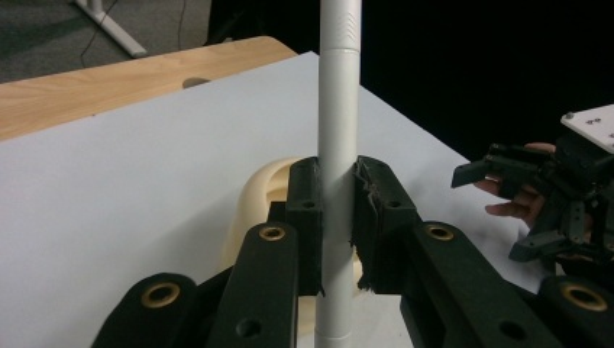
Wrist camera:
- Estimate depth: the white stick at pixel (x=338, y=109). Answer in a sentence.
- The white stick at pixel (x=338, y=109) appears at a camera distance of 3.4 inches.
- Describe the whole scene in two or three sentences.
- Black jaws in the foreground grip a white rod above a white surface laid over a wooden table, with a cream rounded object partly hidden behind them. On the right there's another black mechanical gripper with part of a person's hand visible by it. The background is black on the right, with grey floor at the top left.
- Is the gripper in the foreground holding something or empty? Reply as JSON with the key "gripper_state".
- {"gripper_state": "holding something"}
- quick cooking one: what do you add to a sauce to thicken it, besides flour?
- Cornstarch mixed with cold water
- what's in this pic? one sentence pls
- A black gripper is holding a white rod over a white-covered table, with a cream-coloured rounded object behind it and another black gripper at the right.
